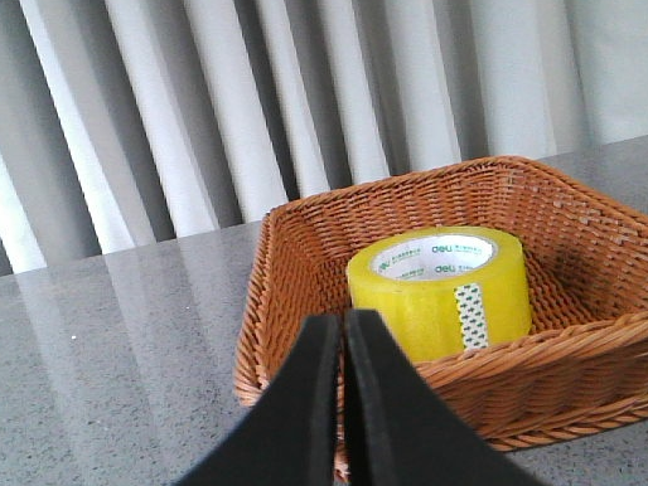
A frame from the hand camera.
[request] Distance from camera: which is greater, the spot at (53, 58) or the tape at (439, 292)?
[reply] the spot at (53, 58)
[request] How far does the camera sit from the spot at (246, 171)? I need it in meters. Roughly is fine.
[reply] approx. 0.75m
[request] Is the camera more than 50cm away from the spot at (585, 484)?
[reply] no
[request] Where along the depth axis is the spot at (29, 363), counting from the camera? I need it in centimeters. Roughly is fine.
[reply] approx. 51cm
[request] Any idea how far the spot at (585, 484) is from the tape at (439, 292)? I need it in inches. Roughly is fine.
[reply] approx. 4in
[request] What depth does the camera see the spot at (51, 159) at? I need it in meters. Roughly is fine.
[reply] approx. 0.76m
